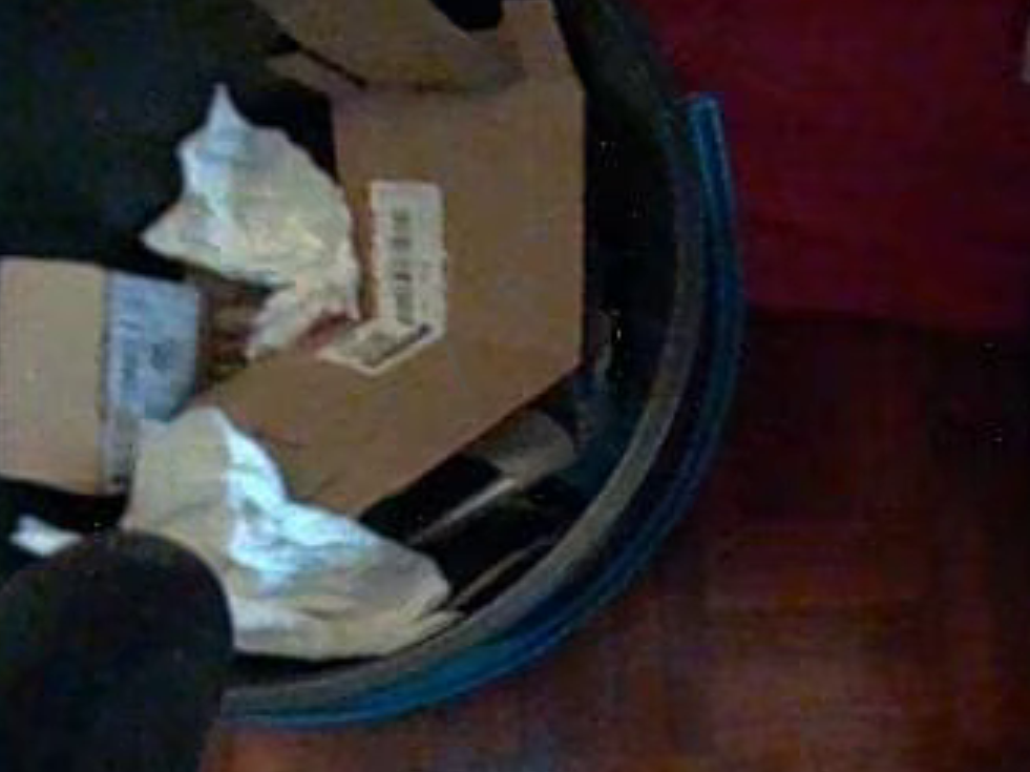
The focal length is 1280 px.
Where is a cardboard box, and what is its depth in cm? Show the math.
Pixel: (99, 348)
Endpoints: (93, 493), (98, 269)
Size in pixels = sqrt((98 - 93)^2 + (493 - 269)^2) = 224 px
Actual size ≈ 8.2 cm
Depth = focal length * actual size / size in pixels = 1280 * 8.2 / 224 = 46.9 cm
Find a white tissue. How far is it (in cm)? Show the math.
Pixel: (259, 215)
Endpoints: (180, 147), (335, 317)
Size in pixels = sqrt((335 - 180)^2 + (317 - 147)^2) = 230 px
Actual size ≈ 9.7 cm
Depth = focal length * actual size / size in pixels = 1280 * 9.7 / 230 = 54.0 cm
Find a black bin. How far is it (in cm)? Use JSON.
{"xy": [20, 86], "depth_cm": 46.3}
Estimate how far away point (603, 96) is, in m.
0.432
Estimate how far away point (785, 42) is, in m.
0.458
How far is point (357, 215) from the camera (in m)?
0.547
